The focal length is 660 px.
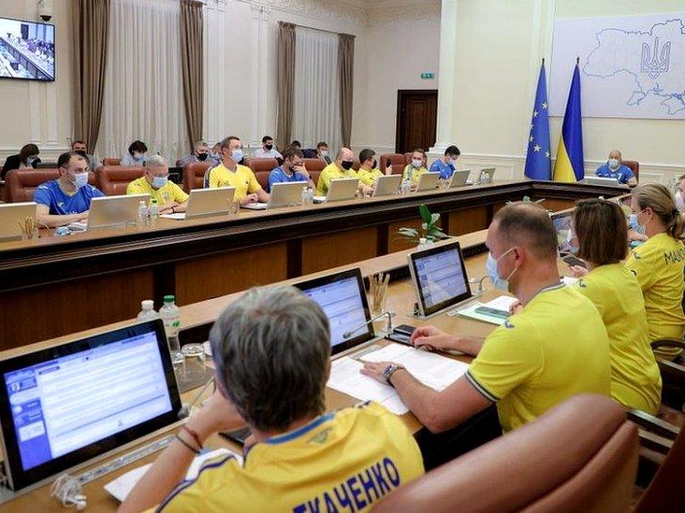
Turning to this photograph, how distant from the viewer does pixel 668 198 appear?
2651 mm

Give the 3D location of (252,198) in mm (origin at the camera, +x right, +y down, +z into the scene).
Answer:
(-728, -470, 5432)

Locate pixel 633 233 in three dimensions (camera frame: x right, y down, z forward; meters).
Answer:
(1.76, -0.14, 3.93)

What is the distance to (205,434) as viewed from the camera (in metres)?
1.11

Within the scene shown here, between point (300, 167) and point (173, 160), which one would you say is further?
point (173, 160)

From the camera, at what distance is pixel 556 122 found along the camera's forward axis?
9168 millimetres

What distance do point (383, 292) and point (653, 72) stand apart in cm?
739

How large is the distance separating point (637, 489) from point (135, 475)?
1.38 metres

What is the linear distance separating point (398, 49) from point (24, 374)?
11.5 meters

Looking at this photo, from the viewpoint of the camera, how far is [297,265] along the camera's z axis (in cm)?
434

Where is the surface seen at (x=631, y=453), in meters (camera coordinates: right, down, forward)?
(0.27, 0.19, 0.62)

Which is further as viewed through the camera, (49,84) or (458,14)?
(458,14)

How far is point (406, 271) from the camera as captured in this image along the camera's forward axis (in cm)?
305

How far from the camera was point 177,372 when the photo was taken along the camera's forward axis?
1.83 m

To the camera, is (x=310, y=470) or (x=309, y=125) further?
(x=309, y=125)

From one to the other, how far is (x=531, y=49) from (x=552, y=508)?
953 cm

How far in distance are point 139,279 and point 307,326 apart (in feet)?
8.63

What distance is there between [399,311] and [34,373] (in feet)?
4.83

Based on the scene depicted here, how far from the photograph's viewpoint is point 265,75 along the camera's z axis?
1055 centimetres

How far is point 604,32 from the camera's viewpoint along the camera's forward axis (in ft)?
28.0

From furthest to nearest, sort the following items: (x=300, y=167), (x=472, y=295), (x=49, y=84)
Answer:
(x=49, y=84) > (x=300, y=167) > (x=472, y=295)

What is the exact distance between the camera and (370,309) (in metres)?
2.39

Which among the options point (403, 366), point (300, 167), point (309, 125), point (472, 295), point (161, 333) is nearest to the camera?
point (161, 333)
